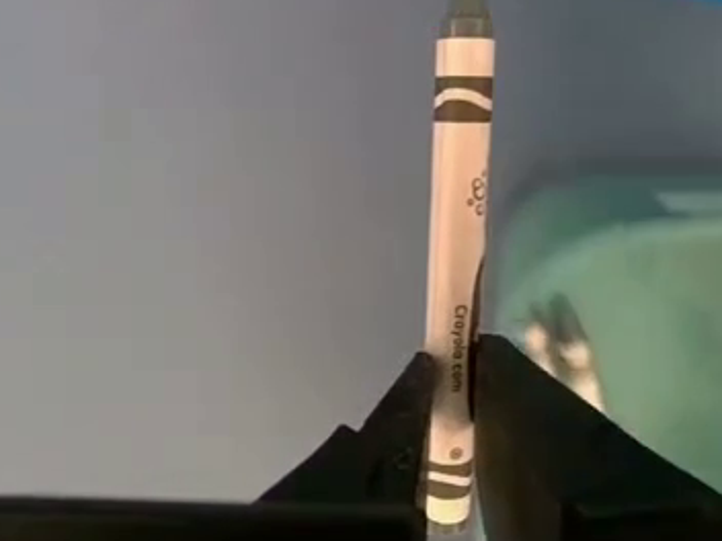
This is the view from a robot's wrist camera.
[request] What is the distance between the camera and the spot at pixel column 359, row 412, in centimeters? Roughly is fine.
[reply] 22 cm
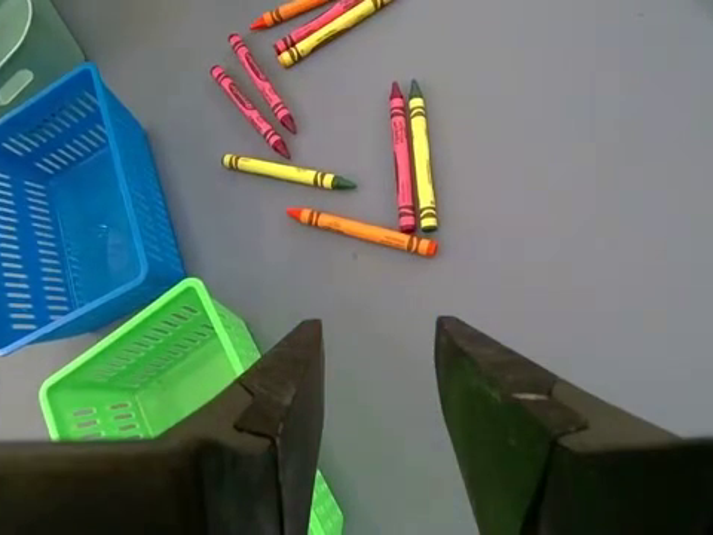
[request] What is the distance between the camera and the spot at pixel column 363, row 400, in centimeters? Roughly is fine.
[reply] 26 cm
